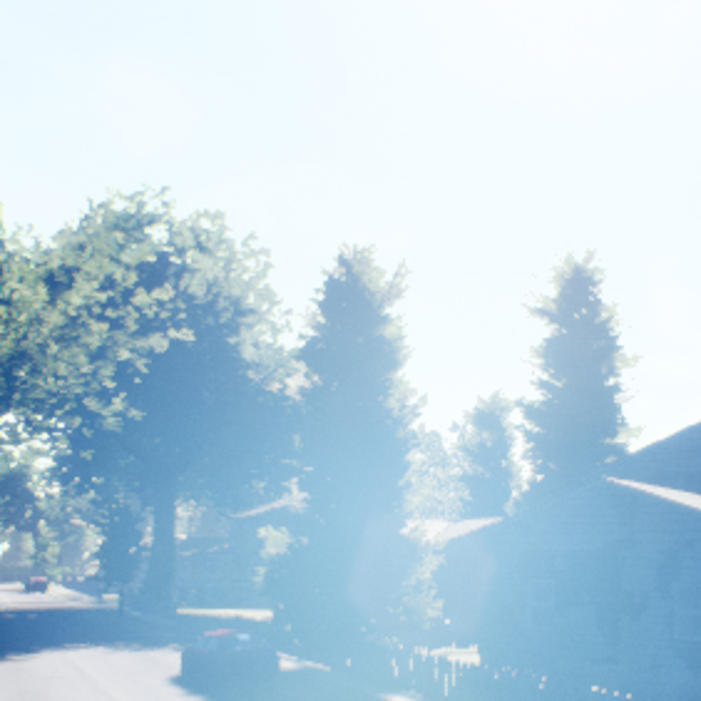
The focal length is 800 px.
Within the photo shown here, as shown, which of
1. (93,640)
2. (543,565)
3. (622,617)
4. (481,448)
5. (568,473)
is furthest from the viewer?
(481,448)

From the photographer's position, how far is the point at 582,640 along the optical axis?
23.2 meters

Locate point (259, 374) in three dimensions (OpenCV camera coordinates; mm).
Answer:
(-6194, 2176, 59820)

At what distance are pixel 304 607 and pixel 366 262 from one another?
44.7ft

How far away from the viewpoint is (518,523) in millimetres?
25893

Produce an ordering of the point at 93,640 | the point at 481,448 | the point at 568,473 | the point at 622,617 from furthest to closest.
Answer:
the point at 481,448 > the point at 568,473 > the point at 93,640 > the point at 622,617

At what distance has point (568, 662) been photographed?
76.5 feet

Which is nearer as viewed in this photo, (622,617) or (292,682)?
(622,617)

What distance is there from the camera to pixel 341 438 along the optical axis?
28.8 meters

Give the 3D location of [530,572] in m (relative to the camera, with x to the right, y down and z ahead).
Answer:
(6.04, 7.47, 25.12)

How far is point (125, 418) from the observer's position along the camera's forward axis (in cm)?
5602

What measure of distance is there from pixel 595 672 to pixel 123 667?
1741cm

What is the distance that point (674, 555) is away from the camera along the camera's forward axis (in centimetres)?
2176

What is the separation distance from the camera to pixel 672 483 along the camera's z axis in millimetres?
32209

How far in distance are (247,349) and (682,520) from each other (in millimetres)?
42567

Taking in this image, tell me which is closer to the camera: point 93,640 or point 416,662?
point 416,662

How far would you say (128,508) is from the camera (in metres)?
55.5

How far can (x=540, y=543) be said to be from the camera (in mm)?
25097

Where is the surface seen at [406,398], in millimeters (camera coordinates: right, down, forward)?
(2280, 2008, 29805)

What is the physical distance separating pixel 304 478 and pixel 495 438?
36.0m

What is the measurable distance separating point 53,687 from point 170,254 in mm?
38381

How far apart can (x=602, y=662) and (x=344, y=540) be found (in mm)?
10473

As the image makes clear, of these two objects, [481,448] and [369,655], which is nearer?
[369,655]
